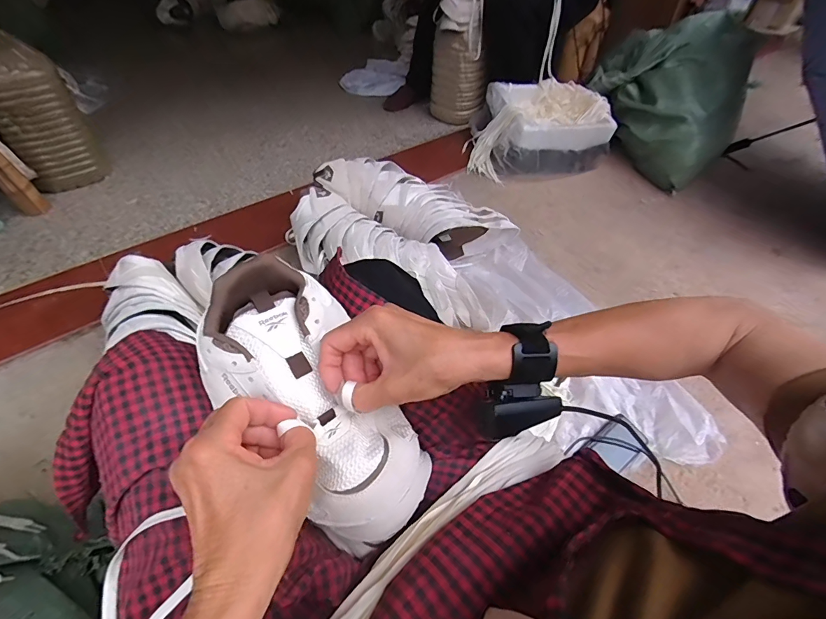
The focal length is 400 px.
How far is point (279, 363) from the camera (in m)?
0.32
